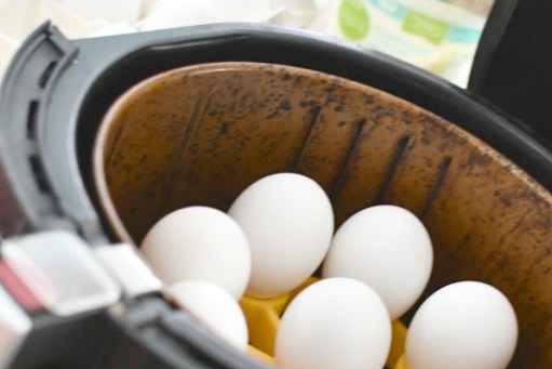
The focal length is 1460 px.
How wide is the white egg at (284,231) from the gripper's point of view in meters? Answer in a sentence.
The white egg at (284,231) is roughly 0.043 m across.
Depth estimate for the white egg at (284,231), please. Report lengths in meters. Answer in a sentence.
The white egg at (284,231) has a depth from the camera of 0.612 m.
